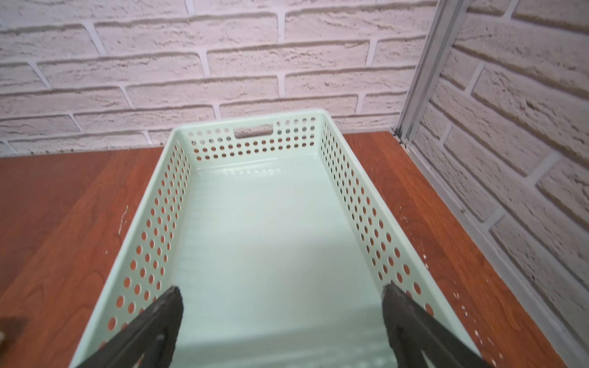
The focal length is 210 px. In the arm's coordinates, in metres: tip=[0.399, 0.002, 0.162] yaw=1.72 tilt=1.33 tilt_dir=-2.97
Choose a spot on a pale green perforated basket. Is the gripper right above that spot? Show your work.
Pale green perforated basket: pixel (159, 223)
Where the gripper would land: below the picture
Error right in the picture ≈ -0.164 m
Error up in the picture ≈ 0.121 m
Picture right, in the arm's axes = (cos(yaw), sin(yaw)) = (cos(1.72), sin(1.72)) = (-0.149, 0.989)
Picture up, in the arm's axes = (-sin(yaw), cos(yaw)) = (-0.989, -0.149)
Move = error right × picture right + error up × picture up = -0.164 × (-0.149, 0.989) + 0.121 × (-0.989, -0.149) = (-0.095, -0.180) m
Target = tip + move = (0.399, 0.002) + (-0.095, -0.180) = (0.304, -0.178) m
Length of the move = √((-0.095)² + (-0.180)²) = 0.204 m
Lined up (within 0.02 m)? 0.204 ≥ 0.02, so no
